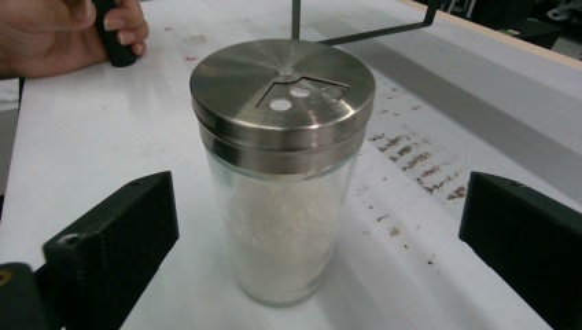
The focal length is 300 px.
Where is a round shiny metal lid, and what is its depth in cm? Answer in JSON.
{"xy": [282, 91], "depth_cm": 7.3}
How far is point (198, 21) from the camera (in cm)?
39.5
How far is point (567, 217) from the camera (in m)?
0.065
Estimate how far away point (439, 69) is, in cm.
31.0
